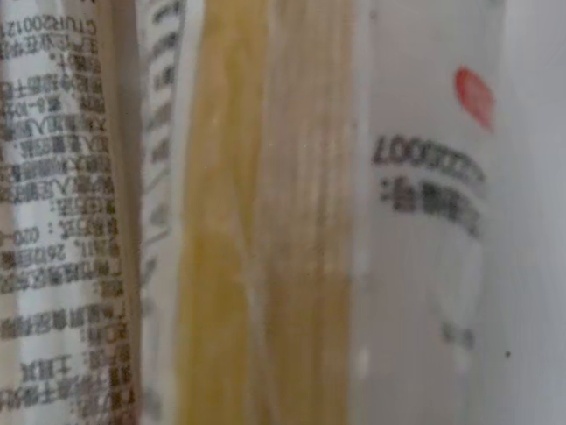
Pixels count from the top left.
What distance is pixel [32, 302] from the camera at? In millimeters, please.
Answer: 105
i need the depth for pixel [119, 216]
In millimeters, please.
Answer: 117
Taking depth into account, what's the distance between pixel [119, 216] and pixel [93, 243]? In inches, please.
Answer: 0.3
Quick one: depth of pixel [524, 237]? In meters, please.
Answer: 0.121
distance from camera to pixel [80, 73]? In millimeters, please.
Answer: 116
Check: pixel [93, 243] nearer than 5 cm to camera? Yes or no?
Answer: no
